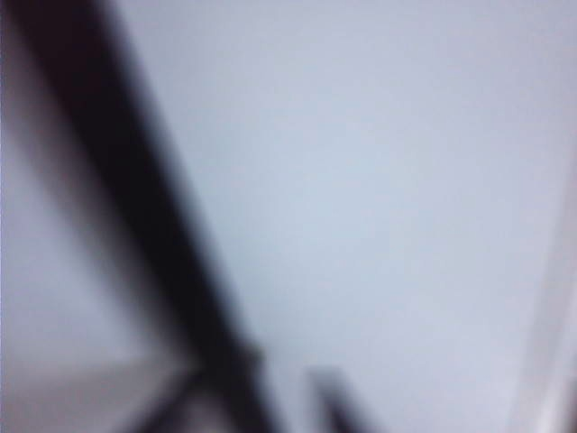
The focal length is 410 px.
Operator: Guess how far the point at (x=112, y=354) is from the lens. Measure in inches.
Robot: 4.7 in
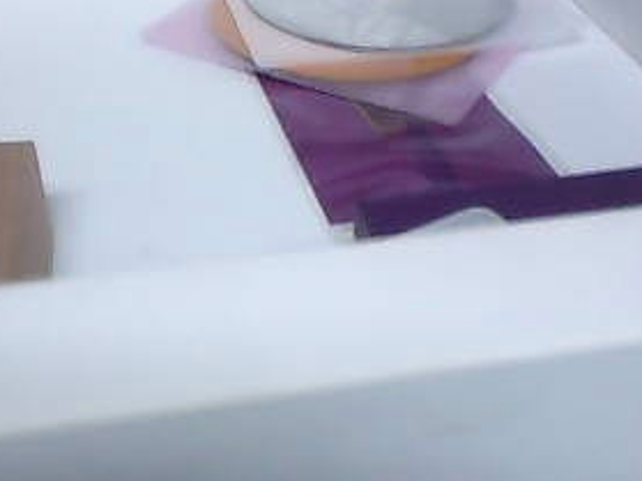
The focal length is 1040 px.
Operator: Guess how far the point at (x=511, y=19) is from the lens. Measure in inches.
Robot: 18.6 in
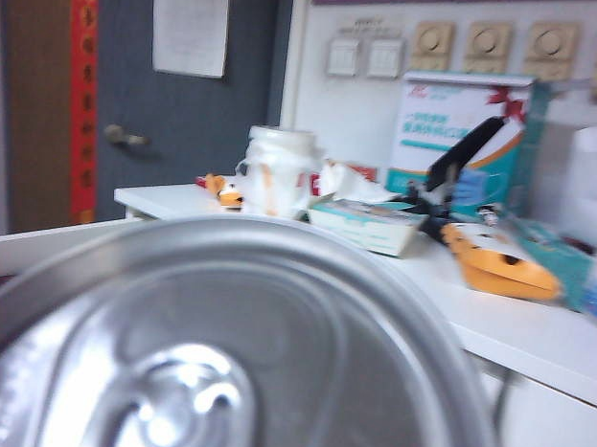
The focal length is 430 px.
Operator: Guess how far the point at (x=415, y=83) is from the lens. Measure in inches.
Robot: 34.9 in
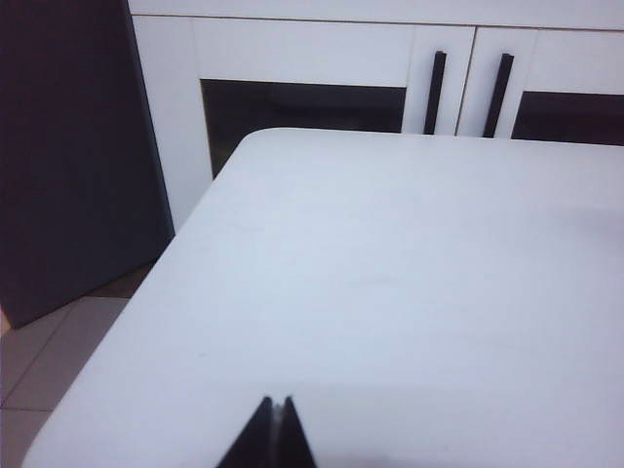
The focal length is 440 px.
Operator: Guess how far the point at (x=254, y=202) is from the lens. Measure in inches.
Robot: 15.4 in
